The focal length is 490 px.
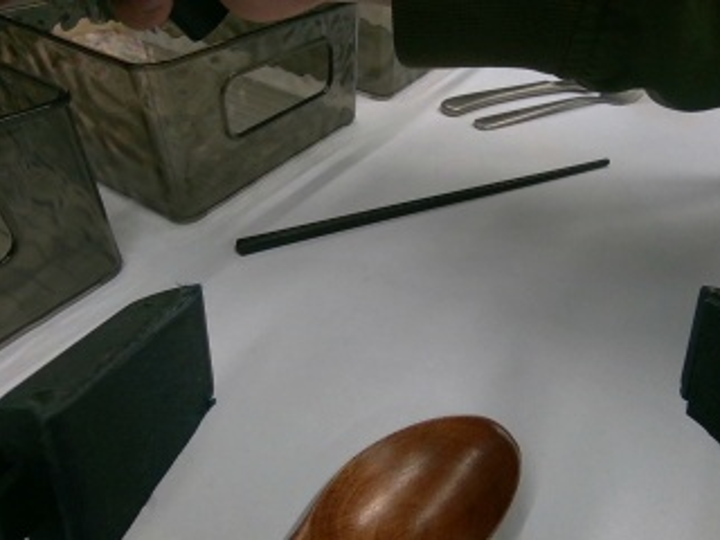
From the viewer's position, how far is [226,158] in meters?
0.25

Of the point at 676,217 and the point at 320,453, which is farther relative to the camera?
the point at 676,217

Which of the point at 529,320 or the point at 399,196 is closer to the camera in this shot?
the point at 529,320

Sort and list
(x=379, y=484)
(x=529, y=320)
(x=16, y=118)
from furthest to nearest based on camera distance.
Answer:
(x=529, y=320) > (x=16, y=118) > (x=379, y=484)

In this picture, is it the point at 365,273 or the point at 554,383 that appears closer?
the point at 554,383

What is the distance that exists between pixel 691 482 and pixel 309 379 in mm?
140

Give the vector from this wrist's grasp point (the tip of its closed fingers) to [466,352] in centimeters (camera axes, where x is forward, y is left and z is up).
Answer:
(8.5, -2.4, -2.6)

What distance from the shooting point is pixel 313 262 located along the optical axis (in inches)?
9.12

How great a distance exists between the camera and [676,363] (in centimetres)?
19.5

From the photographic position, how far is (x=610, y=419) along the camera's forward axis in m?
0.18

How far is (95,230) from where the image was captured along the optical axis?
0.668ft

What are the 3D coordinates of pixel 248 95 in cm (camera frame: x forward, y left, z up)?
(34.3, 7.6, 12.0)

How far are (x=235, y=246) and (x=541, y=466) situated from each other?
163mm

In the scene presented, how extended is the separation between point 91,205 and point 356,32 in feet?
0.59

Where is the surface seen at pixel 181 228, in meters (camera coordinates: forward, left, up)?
(0.245, 0.086, 0.020)

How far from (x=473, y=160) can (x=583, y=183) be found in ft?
0.23

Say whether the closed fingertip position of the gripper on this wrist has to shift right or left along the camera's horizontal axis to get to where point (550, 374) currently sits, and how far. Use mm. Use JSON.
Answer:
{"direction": "right", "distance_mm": 57}

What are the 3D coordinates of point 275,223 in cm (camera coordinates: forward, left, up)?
(25.1, 4.2, 2.3)

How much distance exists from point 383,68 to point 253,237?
18.1 cm

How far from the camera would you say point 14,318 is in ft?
0.62

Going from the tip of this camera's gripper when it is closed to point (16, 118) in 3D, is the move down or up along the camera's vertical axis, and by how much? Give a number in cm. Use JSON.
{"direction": "up", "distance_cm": 5.5}

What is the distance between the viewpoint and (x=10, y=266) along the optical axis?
18.0 cm

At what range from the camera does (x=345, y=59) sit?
294 mm

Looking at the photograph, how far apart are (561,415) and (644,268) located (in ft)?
0.35

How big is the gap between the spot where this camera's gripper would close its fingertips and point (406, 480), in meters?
0.06

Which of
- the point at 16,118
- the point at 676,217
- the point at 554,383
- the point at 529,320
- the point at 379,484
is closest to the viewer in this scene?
the point at 379,484

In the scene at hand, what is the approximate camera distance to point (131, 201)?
259 millimetres
